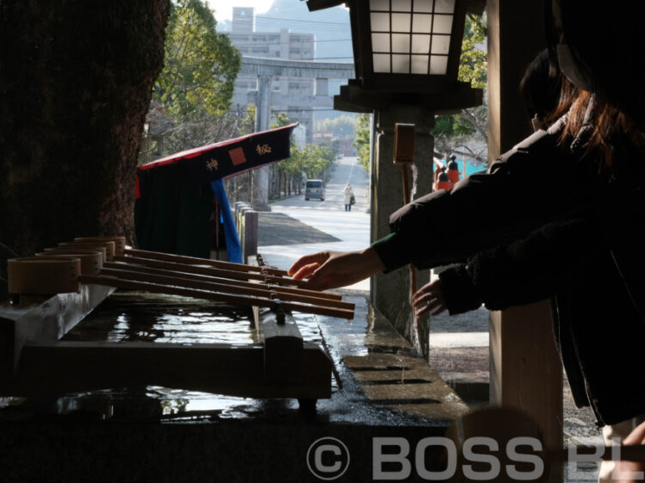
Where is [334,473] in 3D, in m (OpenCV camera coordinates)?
(0.03, 0.59, 2.05)

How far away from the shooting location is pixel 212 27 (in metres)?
30.8

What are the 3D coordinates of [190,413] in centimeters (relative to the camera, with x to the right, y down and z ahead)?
(-35, 45, 214)

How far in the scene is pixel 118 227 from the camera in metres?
5.52

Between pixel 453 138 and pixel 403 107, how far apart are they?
29.5 m

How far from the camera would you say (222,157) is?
11.8 m

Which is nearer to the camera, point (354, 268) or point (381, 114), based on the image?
point (354, 268)

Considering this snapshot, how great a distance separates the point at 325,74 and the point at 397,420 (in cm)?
5897

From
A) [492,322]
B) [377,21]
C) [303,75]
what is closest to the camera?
[492,322]

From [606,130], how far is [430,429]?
0.87 m

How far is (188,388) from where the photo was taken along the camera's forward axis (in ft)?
6.90

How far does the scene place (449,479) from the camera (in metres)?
2.05

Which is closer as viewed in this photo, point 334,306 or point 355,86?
point 334,306

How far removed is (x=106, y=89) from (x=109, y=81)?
0.06 m

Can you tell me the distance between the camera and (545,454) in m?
0.79

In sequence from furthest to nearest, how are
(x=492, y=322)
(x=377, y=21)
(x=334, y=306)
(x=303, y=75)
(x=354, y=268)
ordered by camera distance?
1. (x=303, y=75)
2. (x=377, y=21)
3. (x=492, y=322)
4. (x=334, y=306)
5. (x=354, y=268)

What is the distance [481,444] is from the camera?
1.83 metres

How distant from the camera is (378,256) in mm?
1964

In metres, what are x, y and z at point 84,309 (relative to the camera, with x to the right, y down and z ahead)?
(-0.89, 0.26, 3.02)

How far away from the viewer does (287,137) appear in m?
12.5

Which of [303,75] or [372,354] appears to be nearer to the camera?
[372,354]

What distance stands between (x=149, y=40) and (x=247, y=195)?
36.6m

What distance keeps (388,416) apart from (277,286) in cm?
72
